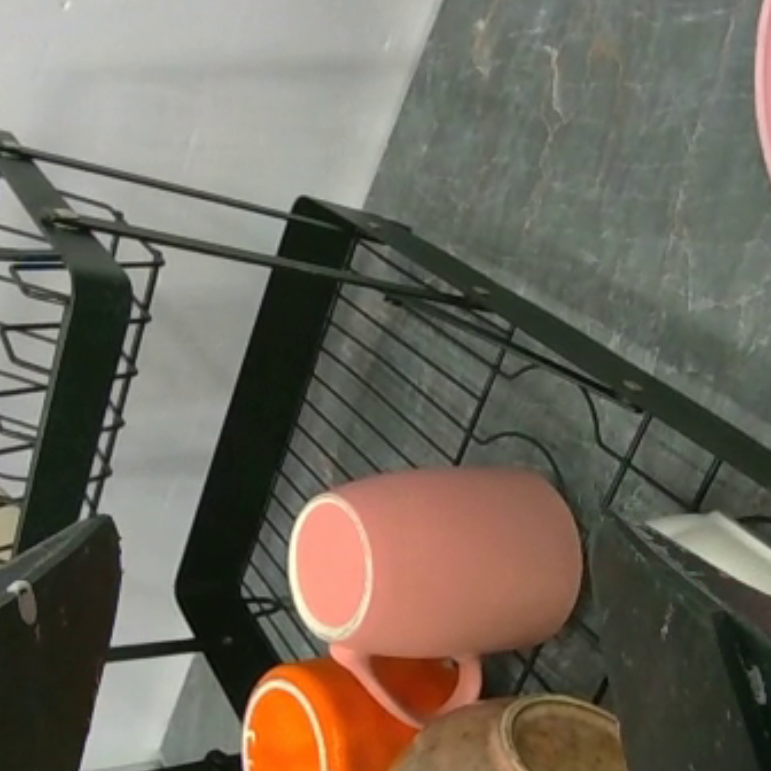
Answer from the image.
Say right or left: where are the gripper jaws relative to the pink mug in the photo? Left
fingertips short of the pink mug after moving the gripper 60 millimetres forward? Yes
